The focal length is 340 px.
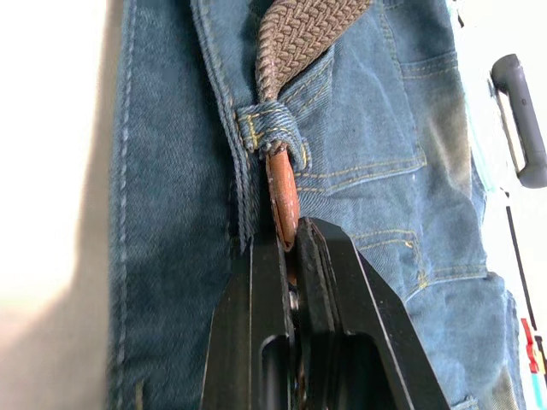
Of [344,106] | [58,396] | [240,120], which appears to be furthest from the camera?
[344,106]

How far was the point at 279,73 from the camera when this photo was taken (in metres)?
0.110

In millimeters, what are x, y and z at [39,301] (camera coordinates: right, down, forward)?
(-51, 22, 73)

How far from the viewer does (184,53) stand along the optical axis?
10.1 centimetres

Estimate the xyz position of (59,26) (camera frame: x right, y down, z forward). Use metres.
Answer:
(-0.056, -0.046, 0.087)

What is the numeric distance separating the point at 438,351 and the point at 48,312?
0.739ft

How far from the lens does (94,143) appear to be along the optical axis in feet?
0.281

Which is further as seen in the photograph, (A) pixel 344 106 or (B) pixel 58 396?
(A) pixel 344 106

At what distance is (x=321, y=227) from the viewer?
0.081 meters

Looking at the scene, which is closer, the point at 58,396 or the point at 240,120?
the point at 58,396

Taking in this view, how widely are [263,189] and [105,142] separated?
0.043 metres

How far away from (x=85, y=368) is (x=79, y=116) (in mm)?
61

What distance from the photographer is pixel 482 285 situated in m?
0.269

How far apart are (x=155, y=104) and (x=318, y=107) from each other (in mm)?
63

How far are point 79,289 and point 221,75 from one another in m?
0.069

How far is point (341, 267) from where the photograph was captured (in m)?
0.068

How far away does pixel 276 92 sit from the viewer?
0.103 m

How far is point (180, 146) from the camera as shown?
0.096 metres

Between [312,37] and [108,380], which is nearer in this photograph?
[108,380]

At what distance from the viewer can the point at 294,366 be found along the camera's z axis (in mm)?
61

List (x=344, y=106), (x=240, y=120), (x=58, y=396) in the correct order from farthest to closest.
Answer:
(x=344, y=106) → (x=240, y=120) → (x=58, y=396)

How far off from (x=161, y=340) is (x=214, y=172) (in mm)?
47

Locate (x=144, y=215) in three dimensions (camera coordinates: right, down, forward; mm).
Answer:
(-34, 3, 87)
